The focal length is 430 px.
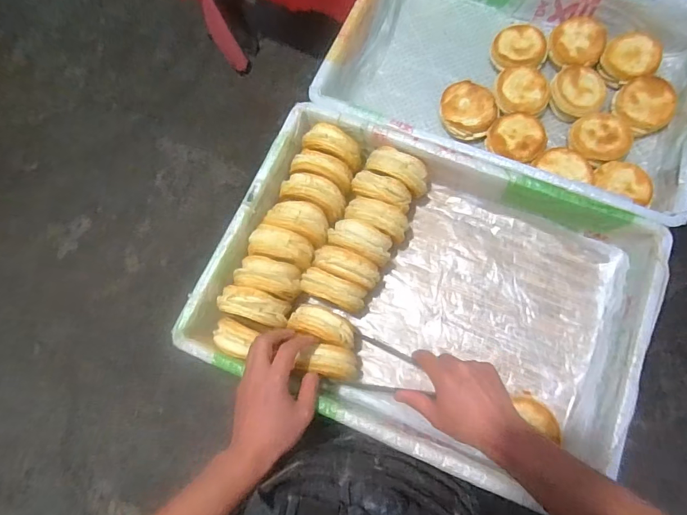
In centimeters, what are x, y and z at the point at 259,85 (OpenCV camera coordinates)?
(-35.6, -75.0, 188.7)

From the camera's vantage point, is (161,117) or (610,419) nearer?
(610,419)

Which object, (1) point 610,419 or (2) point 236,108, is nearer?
(1) point 610,419

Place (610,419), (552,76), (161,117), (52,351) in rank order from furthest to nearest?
(161,117)
(52,351)
(552,76)
(610,419)

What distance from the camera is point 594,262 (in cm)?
65.0

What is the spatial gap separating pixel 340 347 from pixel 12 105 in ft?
6.391

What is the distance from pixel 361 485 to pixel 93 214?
1.643 m

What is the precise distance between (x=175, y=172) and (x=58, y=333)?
70.5 cm

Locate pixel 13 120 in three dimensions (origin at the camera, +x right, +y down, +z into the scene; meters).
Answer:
(-1.301, -0.553, 1.851)

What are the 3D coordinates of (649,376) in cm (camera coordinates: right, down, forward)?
(104.3, 40.6, 135.5)

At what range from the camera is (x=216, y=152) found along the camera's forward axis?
177.3 centimetres

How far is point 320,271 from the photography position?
632 mm

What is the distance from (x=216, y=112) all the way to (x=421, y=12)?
1.227 meters

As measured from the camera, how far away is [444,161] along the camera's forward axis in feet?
2.078

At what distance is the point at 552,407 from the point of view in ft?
2.042

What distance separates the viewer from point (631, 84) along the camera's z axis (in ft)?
2.261

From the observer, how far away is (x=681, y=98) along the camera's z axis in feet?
2.166

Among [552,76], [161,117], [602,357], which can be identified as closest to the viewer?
[602,357]

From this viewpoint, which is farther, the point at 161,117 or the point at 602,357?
the point at 161,117

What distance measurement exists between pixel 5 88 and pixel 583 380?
229.4 centimetres

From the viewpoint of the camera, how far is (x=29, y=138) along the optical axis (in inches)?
72.07

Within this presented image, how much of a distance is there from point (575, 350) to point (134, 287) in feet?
5.068

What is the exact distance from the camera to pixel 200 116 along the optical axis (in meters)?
1.847
